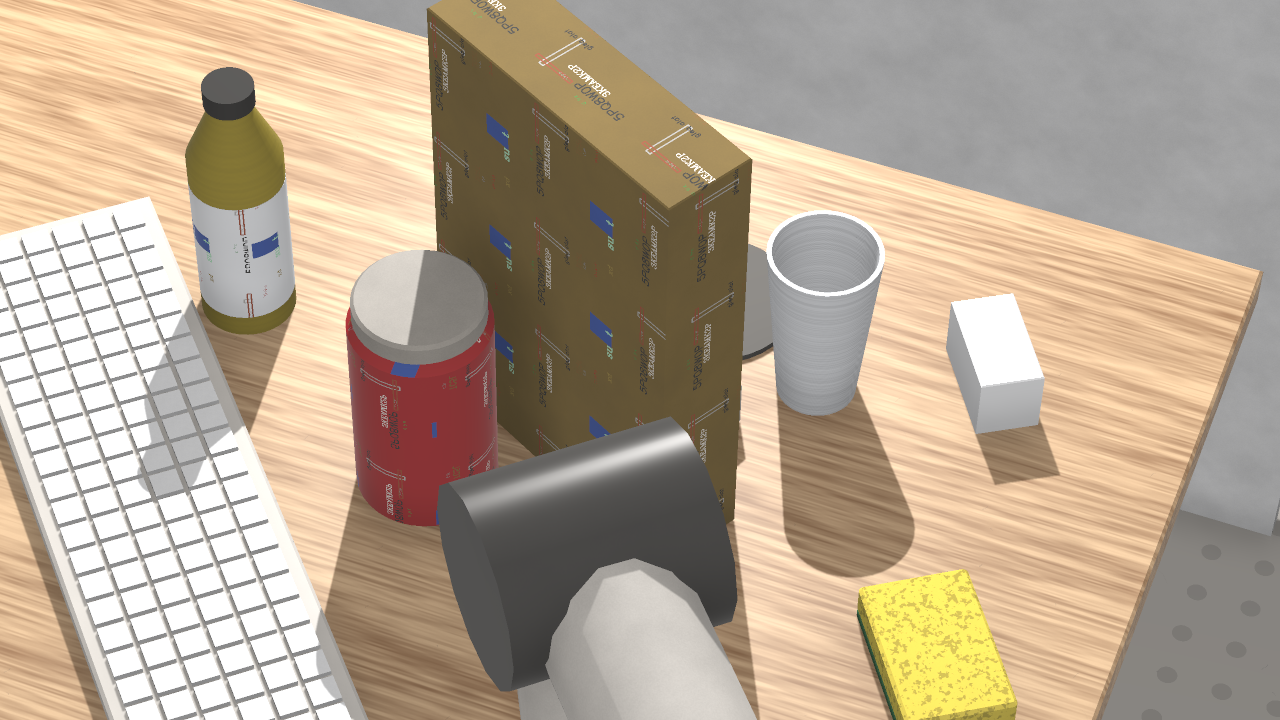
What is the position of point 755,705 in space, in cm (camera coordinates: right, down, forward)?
(6.3, 18.8, 195.8)

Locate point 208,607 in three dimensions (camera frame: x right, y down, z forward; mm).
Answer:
(-238, 136, 1977)

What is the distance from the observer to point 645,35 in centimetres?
275.3

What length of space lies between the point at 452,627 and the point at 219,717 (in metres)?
0.144

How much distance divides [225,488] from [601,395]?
230 mm

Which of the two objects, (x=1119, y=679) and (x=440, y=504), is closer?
(x=440, y=504)

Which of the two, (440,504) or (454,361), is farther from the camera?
(454,361)

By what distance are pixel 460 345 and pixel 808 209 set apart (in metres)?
0.351

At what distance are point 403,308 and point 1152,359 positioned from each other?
1.548 ft

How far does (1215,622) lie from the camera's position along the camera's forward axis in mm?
2836

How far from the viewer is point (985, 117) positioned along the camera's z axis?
8.797ft

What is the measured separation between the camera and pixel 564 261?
1.921 metres

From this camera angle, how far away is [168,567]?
78.54 inches

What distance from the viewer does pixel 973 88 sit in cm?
266.5

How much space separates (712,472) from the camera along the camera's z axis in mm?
1994

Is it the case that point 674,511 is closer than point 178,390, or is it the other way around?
point 674,511

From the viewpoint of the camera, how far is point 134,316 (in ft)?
6.956
